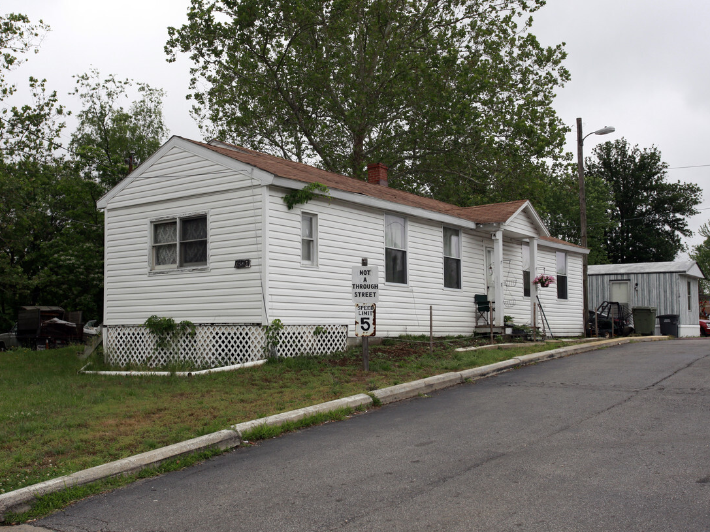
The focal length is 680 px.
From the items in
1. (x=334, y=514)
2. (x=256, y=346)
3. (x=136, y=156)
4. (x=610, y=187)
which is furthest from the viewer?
(x=610, y=187)

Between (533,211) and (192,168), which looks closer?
(192,168)

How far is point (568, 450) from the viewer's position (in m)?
6.55

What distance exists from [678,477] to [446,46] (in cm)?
2601

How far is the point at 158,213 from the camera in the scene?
15.1m

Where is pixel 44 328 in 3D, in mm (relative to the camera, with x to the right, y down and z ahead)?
(-12106, 2441, 26196)

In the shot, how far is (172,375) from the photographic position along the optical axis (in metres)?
11.8

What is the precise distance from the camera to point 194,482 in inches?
239

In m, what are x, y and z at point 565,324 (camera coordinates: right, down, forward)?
(7.31, 2.04, 23.71)

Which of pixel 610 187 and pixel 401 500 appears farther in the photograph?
pixel 610 187

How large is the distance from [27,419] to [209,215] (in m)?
6.68

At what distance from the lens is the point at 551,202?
52.0 meters

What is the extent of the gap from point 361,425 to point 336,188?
745 centimetres

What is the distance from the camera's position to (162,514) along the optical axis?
17.2 feet

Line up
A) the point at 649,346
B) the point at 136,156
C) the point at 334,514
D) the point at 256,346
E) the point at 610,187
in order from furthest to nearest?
1. the point at 610,187
2. the point at 136,156
3. the point at 649,346
4. the point at 256,346
5. the point at 334,514

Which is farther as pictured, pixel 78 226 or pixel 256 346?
pixel 78 226

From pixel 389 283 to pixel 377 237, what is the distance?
1124mm

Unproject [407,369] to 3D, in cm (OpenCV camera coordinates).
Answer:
(94, 184, 1207)

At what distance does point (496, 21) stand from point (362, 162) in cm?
834

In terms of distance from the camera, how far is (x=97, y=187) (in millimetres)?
31372

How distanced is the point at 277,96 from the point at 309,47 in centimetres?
256

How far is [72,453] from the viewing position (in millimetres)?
6733

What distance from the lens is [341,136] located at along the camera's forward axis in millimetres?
31275
